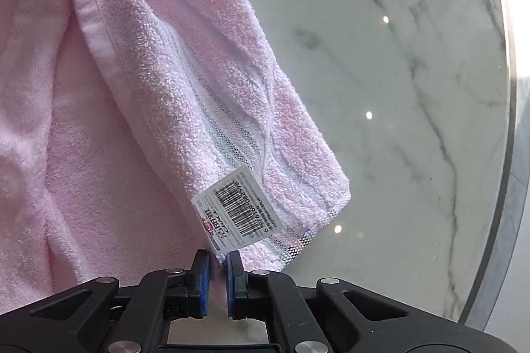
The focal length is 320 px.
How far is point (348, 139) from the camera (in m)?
0.226
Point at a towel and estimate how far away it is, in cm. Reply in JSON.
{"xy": [93, 99], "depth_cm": 16.2}
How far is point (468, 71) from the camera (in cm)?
24.7
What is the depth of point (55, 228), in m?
0.161
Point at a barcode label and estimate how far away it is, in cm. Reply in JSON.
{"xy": [236, 212], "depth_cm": 14.2}
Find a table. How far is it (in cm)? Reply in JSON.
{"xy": [391, 44], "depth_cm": 22.8}
